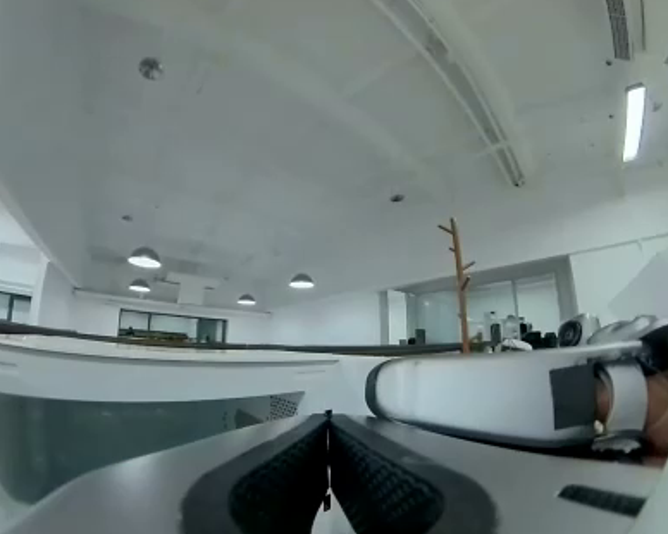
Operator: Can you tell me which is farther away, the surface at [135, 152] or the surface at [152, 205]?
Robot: The surface at [152, 205].
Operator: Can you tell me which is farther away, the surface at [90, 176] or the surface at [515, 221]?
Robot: The surface at [515, 221].
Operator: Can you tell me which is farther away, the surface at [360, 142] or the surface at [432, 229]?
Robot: The surface at [432, 229].
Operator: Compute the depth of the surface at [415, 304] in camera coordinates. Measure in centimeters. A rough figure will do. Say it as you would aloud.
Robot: Five hundred thirty-five centimetres.
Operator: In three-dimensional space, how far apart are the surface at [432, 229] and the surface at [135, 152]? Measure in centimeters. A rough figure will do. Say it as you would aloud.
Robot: Four hundred sixty-nine centimetres.
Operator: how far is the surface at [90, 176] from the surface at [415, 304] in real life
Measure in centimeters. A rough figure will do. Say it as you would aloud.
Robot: Six hundred thirteen centimetres.
